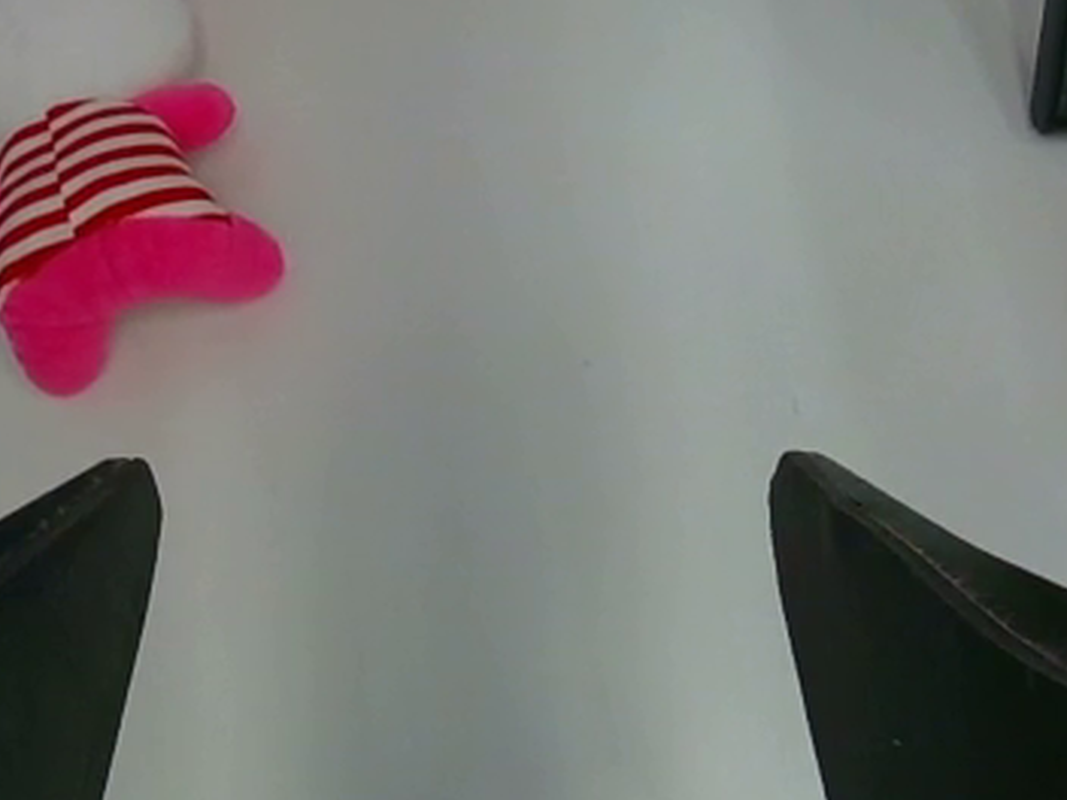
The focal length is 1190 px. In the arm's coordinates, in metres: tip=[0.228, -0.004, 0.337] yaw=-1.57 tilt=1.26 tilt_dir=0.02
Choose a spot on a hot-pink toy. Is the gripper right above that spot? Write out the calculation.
Hot-pink toy: pixel (43, 59)
Going straight down, the gripper lands at: (541, 707)
Error right in the image: about -0.192 m
Error up in the image: about 0.246 m
Image right, in the arm's axes = (cos(yaw), sin(yaw)) = (cos(-1.57), sin(-1.57)) = (0.001, -1.000)
Image up, in the arm's axes = (-sin(yaw), cos(yaw)) = (1.000, 0.001)
Move = error right * image right + error up * image up = -0.192 * (0.001, -1.000) + 0.246 * (1.000, 0.001) = (0.246, 0.192) m
New position = tip + move = (0.228, -0.004) + (0.246, 0.192) = (0.474, 0.188) m
Distance to move = sqrt(0.246^2 + 0.192^2) = 0.312 m
Lined up (within 0.02 m)? 0.312 >= 0.02, so no
